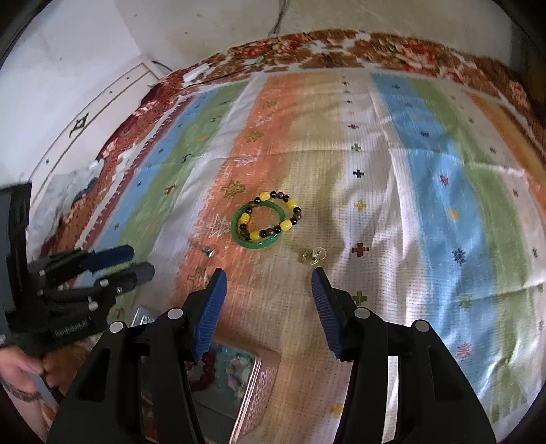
Tell me how far into the scene the metal tin near (252, 392) sits, measured from the camera.
116mm
how far away is the spot at pixel (246, 119) from the camera in this shot
441mm
In terms of distance from the camera, does the spot at pixel (264, 246) exceed the spot at pixel (343, 331)?
Yes
At what distance from the camera does the spot at pixel (278, 210) appear?
281mm
Would you say the spot at pixel (266, 331) is behind the spot at pixel (215, 187), depth-wise, from the camera's view?
No
Guess how far the spot at pixel (116, 287) is from the lens.
117mm
